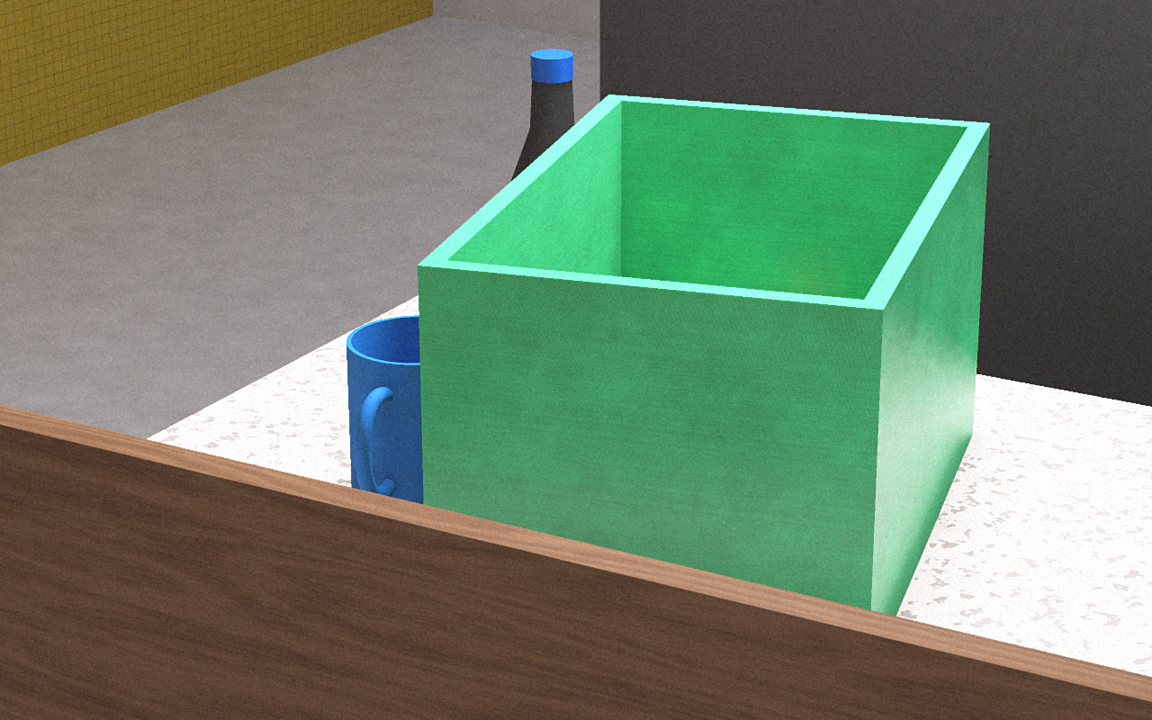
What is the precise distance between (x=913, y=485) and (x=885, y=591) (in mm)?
89

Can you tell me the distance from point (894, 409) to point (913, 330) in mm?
60

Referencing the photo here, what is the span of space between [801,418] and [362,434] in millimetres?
314

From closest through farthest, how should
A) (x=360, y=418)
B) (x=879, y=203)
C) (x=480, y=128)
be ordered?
1. (x=360, y=418)
2. (x=879, y=203)
3. (x=480, y=128)

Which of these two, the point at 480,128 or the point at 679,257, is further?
the point at 480,128

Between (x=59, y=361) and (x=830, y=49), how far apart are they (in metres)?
1.952

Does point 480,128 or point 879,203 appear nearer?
point 879,203

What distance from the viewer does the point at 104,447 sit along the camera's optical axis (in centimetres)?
123.7

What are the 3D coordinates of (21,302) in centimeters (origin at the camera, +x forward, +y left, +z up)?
(408.5, 86.6, 8.9)

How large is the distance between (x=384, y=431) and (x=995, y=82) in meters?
0.710

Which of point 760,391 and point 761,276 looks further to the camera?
point 761,276

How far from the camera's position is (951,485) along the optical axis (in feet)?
5.609

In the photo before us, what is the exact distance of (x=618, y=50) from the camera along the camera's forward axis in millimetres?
2270

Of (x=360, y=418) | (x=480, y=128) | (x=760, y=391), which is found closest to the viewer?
(x=760, y=391)

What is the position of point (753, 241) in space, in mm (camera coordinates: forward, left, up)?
(1778, -121, 80)

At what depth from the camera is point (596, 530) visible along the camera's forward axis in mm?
1469

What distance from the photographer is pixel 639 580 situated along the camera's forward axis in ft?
3.614

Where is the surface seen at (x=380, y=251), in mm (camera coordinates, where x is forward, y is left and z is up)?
(4319, 323, 179)

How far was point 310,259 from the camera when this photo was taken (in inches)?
168.51

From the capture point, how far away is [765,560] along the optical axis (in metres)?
1.445

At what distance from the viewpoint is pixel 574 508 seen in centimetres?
146.8

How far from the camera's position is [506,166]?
15.689ft

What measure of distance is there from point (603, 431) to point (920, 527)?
0.249 m
